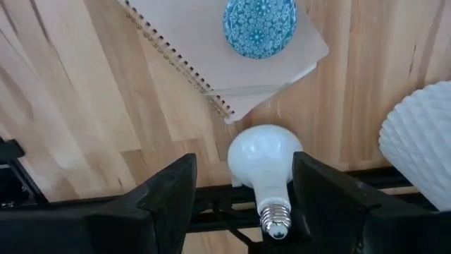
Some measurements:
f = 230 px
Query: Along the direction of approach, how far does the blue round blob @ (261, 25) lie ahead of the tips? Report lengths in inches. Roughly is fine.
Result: Still 4 in.
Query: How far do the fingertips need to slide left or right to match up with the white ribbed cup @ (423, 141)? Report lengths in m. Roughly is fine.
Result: Maybe 0.19 m right.
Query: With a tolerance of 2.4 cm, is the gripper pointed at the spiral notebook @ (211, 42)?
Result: no
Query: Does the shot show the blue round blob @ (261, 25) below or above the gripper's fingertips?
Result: The blue round blob @ (261, 25) appears above the gripper's fingertips in the shot.
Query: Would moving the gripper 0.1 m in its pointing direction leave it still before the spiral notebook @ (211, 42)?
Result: yes
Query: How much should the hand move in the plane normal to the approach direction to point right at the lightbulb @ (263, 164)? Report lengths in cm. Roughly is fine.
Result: Shift 3 cm right and 7 cm down.
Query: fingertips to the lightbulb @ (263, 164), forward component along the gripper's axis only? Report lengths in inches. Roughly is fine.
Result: Roughly 5 in ahead of the tips.
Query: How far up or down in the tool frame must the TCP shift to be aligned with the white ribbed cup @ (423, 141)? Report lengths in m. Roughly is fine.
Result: Shift 0.04 m down.
